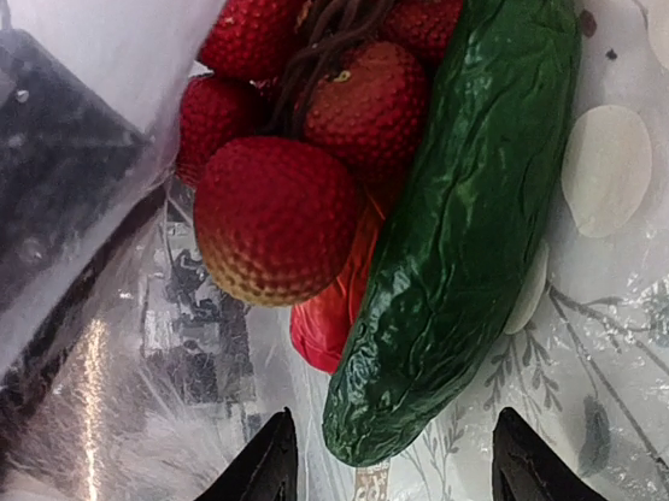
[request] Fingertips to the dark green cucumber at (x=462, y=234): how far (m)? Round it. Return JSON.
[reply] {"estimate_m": 0.05}
